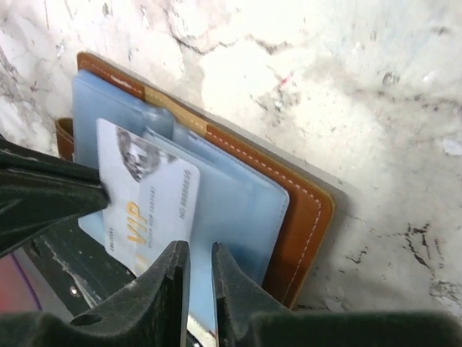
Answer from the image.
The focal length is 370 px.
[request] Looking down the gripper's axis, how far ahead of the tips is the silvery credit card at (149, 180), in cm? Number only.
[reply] 2.6
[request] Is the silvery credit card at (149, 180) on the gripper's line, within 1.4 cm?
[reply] no
